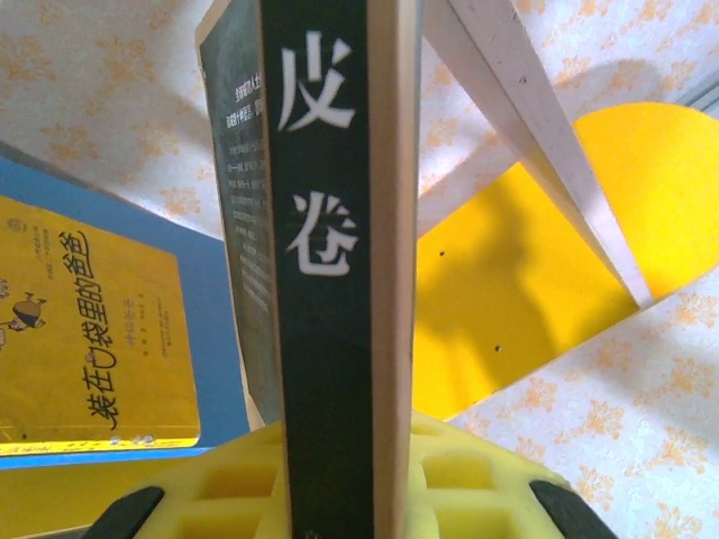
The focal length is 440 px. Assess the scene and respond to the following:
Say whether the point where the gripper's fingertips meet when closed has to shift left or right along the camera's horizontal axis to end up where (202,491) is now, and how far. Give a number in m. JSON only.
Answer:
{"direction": "left", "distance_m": 0.023}

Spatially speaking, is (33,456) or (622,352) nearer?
(33,456)

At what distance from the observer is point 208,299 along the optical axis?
36.2 cm

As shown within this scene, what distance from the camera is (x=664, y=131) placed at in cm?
40.2

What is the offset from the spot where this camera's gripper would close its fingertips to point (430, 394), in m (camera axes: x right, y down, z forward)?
(0.082, 0.101, 0.387)

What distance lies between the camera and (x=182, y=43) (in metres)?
0.463

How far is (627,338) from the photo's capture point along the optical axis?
2.122ft

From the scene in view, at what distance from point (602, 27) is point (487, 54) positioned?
60.0 centimetres

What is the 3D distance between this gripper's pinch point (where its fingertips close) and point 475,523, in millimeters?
38

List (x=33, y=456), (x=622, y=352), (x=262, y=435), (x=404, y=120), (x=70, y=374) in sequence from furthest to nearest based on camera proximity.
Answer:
(x=622, y=352) > (x=70, y=374) > (x=33, y=456) > (x=262, y=435) > (x=404, y=120)

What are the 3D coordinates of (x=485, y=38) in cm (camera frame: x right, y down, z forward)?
(3.3, -5.8, 11.1)

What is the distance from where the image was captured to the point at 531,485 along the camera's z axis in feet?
0.202

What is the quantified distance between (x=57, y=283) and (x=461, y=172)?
585 mm

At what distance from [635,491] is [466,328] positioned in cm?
35.4

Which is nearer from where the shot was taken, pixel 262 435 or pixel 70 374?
pixel 262 435

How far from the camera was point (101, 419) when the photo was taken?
225 mm

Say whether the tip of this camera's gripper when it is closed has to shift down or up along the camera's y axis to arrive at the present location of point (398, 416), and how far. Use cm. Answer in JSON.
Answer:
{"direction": "up", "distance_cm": 1.8}

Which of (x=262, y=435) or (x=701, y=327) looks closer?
(x=262, y=435)

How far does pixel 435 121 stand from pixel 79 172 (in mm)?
464

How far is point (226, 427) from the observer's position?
0.298 metres

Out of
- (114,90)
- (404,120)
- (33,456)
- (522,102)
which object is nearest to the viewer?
(404,120)

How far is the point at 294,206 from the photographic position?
0.047m

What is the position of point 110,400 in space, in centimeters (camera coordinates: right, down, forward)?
(-13.1, 7.0, 23.5)

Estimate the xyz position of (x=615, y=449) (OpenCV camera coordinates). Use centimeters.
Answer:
(36.2, 24.9, 60.7)

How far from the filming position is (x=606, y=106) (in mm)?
668

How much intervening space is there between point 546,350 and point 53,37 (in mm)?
568
